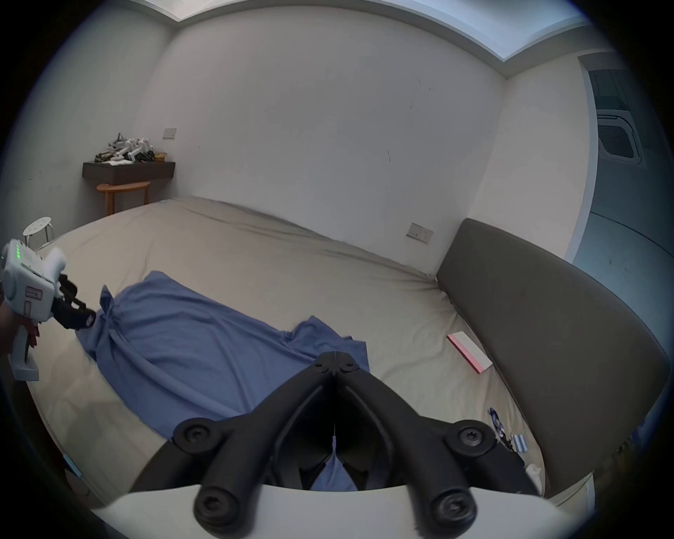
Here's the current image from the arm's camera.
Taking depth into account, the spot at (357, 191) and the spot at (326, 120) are fifty-one centimetres apart.
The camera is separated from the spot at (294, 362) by forty-one centimetres.
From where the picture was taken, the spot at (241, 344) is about forty centimetres away.
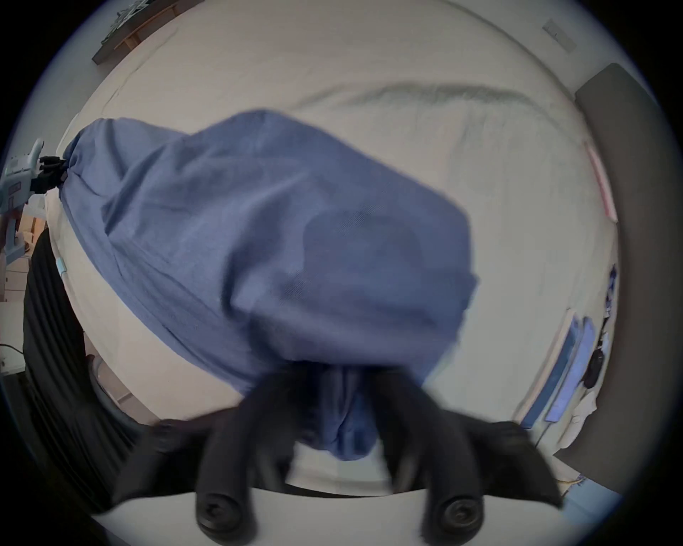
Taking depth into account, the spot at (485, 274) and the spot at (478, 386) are nine centimetres apart.
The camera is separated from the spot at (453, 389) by twelve centimetres.
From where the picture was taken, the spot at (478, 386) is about twelve centimetres away.
